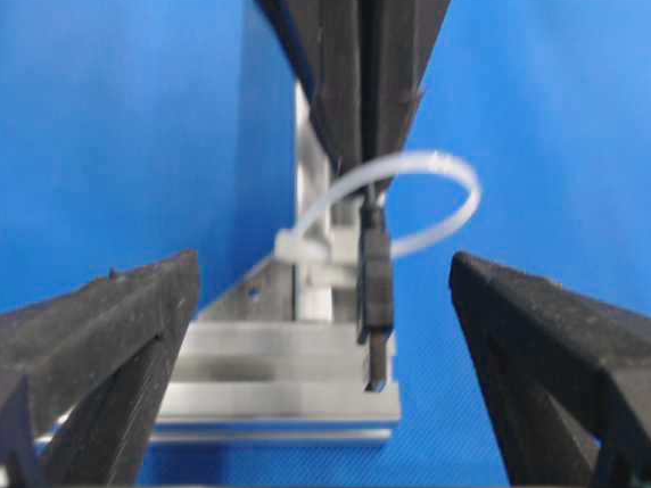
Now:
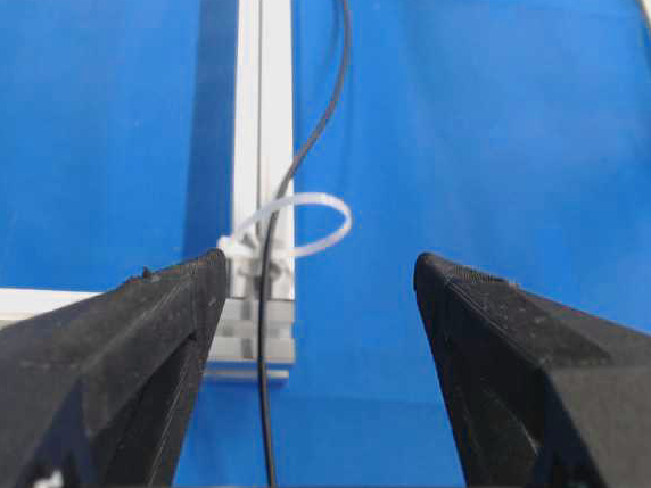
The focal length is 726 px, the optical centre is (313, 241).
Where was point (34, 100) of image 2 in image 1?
[34, 66]
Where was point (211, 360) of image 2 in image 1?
[271, 419]
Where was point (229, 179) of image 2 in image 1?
[293, 153]
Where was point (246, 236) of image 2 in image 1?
[316, 227]
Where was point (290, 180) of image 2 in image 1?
hidden
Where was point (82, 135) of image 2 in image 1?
[95, 107]
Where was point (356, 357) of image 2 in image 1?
hidden
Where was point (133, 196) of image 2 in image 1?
[163, 183]
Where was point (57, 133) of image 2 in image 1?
[62, 106]
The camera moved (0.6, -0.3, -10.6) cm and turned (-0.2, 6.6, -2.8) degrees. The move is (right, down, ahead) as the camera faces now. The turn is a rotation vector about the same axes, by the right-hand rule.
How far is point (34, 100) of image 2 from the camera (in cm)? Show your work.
In image 1: (34, 66)
Lens distortion: small
With the camera's turn undone = (34, 66) rotated by (0.2, -6.6, 2.8) degrees = (-57, 38)
Shift in x = -57 - 34 = -91 px
Pixels from centre = -57 - 313 = -370 px
Depth = (focal length × move right - pixels from centre × move ahead) / shift = (726 × 0.6 - (-370) × (-10.6)) / (-91) = (435.6 - 3922) / (-91) = -3486.4 / (-91) = 38.3 cm
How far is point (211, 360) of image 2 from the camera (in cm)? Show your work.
In image 1: (271, 419)
Lens distortion: small
With the camera's turn undone = (271, 419) rotated by (0.2, -6.6, 2.8) degrees = (177, 414)
Shift in y = 414 - 360 = 54 px
Pixels from centre = 414 - 241 = 173 px
Depth = (focal length × move down - pixels from centre × move ahead) / shift = (726 × (-0.3) - 173 × (-10.6)) / 54 = (-217.8 - (-1833.8)) / 54 = 1616 / 54 = 29.9 cm
